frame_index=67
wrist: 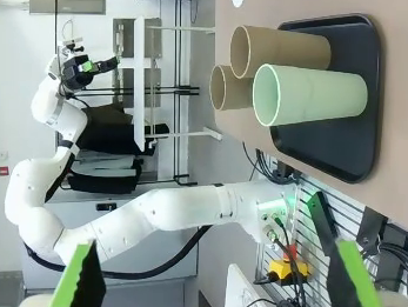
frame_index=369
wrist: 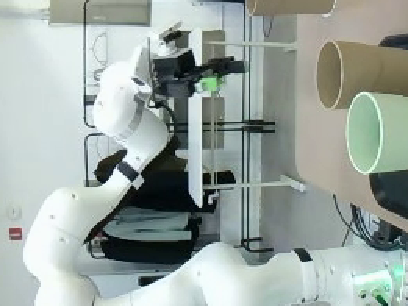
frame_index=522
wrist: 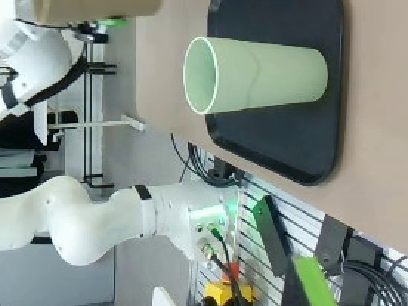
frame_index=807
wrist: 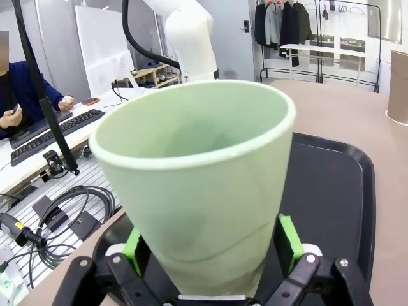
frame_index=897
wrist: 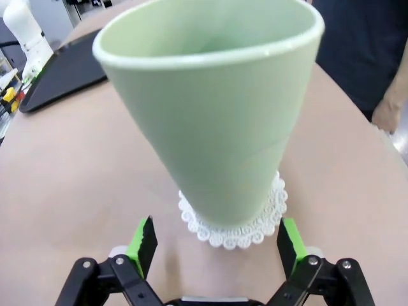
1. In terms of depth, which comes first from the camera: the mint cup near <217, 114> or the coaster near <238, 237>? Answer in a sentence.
Of the coaster near <238, 237> and the mint cup near <217, 114>, the one nearer the lens is the mint cup.
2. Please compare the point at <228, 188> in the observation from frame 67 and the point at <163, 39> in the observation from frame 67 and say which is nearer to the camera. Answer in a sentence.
Between the point at <163, 39> in the observation from frame 67 and the point at <228, 188> in the observation from frame 67, the nearer to the camera turns out to be the point at <228, 188> in the observation from frame 67.
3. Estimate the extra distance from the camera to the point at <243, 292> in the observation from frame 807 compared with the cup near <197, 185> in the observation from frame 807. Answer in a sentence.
The distance from the camera to the point at <243, 292> in the observation from frame 807 exceeds that to the cup near <197, 185> in the observation from frame 807 by 0.05 m.
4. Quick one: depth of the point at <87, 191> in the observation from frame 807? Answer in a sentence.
Seen from the camera, the point at <87, 191> in the observation from frame 807 lies at a depth of 0.50 m.
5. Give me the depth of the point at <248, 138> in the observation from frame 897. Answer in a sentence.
The point at <248, 138> in the observation from frame 897 appears at a camera distance of 0.08 m.
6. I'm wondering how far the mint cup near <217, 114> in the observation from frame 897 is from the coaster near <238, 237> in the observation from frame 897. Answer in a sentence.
Between the coaster near <238, 237> in the observation from frame 897 and the mint cup near <217, 114> in the observation from frame 897, the distance is 0.14 m.
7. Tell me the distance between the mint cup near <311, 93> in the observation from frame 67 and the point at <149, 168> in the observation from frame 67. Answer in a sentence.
Measured point to point, the mint cup near <311, 93> in the observation from frame 67 and the point at <149, 168> in the observation from frame 67 are 3.94 m apart.
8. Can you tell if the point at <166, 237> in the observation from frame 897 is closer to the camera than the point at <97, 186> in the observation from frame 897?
Yep.
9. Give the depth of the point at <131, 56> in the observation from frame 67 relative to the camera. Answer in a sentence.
The z-distance from the camera to the point at <131, 56> in the observation from frame 67 is 4.30 m.
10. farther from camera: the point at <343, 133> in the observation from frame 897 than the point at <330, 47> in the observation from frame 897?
Nope.
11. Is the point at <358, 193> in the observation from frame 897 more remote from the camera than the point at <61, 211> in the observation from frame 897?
Nope.
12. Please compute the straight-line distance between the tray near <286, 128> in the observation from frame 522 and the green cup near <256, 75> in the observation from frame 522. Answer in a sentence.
Between the tray near <286, 128> in the observation from frame 522 and the green cup near <256, 75> in the observation from frame 522, the distance is 0.17 m.
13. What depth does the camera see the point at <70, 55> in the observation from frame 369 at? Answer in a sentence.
The point at <70, 55> in the observation from frame 369 lies at roughly 4.35 m from the camera.
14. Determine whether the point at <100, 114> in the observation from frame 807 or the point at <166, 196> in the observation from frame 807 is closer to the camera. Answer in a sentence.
Of the point at <166, 196> in the observation from frame 807 and the point at <100, 114> in the observation from frame 807, the one nearer the lens is the point at <166, 196> in the observation from frame 807.
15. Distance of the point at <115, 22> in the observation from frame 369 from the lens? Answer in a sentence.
The point at <115, 22> in the observation from frame 369 lies at roughly 4.35 m from the camera.
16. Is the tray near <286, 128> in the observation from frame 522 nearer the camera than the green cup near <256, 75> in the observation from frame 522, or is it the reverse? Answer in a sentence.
Looking at the tray near <286, 128> in the observation from frame 522 and the green cup near <256, 75> in the observation from frame 522, the camera sits closer to the green cup.
